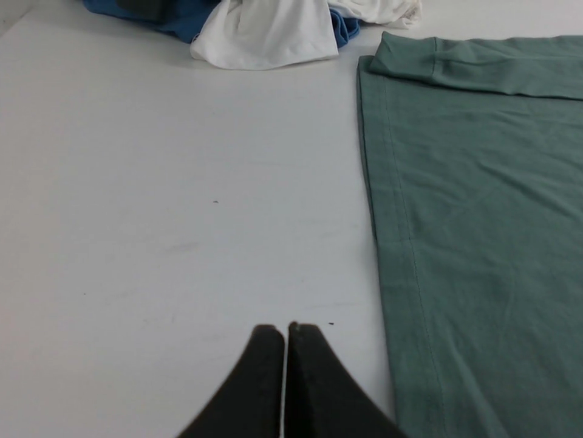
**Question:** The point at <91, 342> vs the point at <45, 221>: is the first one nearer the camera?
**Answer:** Yes.

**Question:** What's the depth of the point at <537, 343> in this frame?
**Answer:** 282 mm.

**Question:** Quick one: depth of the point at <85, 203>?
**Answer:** 365 mm.

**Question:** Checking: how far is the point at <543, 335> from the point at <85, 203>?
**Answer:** 287 mm.

